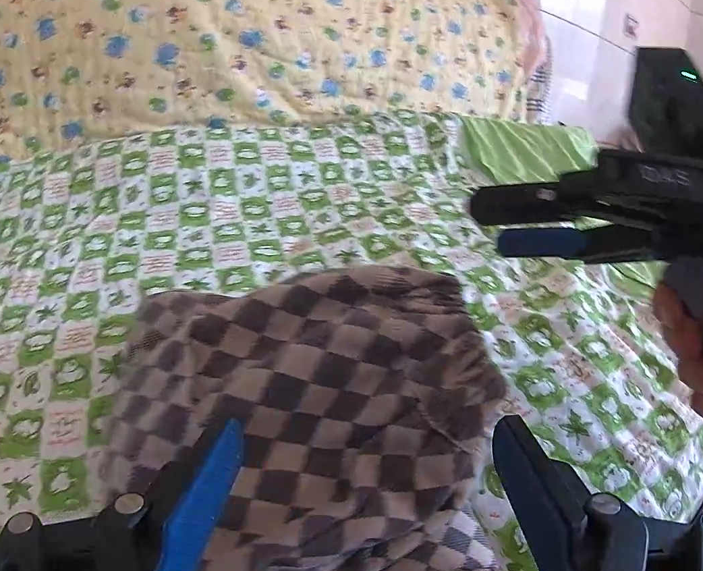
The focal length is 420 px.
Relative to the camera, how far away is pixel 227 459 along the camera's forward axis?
103mm

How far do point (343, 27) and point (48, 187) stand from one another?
51.9 centimetres

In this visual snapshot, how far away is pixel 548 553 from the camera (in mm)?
66

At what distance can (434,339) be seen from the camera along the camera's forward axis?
0.183 m

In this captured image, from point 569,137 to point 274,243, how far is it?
615mm

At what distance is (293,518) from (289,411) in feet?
0.150

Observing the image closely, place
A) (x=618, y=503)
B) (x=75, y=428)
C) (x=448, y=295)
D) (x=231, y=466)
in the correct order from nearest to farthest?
(x=618, y=503), (x=231, y=466), (x=448, y=295), (x=75, y=428)

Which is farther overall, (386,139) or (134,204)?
(386,139)

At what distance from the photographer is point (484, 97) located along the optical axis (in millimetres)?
768

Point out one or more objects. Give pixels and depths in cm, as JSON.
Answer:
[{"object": "yellow flowered quilt", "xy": [174, 25], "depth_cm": 46.9}, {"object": "green patterned bed sheet", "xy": [39, 295], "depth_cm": 34.2}]

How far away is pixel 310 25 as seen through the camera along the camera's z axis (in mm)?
575

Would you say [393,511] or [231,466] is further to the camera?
[393,511]

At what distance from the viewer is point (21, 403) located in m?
0.243

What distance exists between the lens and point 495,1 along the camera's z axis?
28.56 inches

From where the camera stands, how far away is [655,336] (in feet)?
1.146

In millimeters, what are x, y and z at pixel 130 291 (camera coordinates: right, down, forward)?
(-217, 3, 369)

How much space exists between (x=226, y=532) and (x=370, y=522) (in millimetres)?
58

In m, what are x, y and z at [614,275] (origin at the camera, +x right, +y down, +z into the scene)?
(0.330, -0.018, 0.449)
